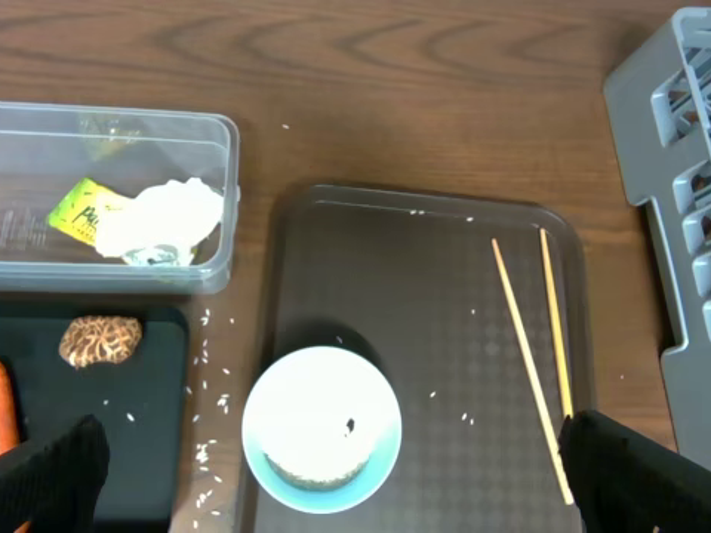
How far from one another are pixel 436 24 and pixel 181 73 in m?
0.291

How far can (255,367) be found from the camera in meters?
0.412

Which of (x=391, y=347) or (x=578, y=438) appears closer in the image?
(x=578, y=438)

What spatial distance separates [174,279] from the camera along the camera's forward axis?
36.9 centimetres

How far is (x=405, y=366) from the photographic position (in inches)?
16.88

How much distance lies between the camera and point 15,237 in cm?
41.7

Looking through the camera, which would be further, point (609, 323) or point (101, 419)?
point (609, 323)

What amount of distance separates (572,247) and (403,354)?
203 millimetres

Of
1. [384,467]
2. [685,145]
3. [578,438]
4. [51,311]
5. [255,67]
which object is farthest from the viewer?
[255,67]

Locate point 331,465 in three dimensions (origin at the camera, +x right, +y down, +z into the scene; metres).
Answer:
(-0.020, 0.159, 0.384)

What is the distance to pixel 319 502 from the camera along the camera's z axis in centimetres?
35.7

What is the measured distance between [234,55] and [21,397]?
38.5 centimetres

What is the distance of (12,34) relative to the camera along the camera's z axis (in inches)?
18.99

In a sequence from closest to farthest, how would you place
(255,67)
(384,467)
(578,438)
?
1. (578,438)
2. (384,467)
3. (255,67)

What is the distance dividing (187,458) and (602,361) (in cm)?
38.0

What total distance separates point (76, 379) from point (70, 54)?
1.101 ft

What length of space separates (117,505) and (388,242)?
0.317m

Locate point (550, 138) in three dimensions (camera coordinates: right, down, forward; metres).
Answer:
(0.210, -0.139, 0.528)

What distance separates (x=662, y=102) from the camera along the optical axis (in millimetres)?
481

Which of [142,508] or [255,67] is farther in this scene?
[255,67]

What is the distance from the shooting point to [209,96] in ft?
1.605

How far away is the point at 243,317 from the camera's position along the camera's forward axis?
1.392ft

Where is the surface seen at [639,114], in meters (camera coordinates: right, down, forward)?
(0.292, -0.156, 0.503)
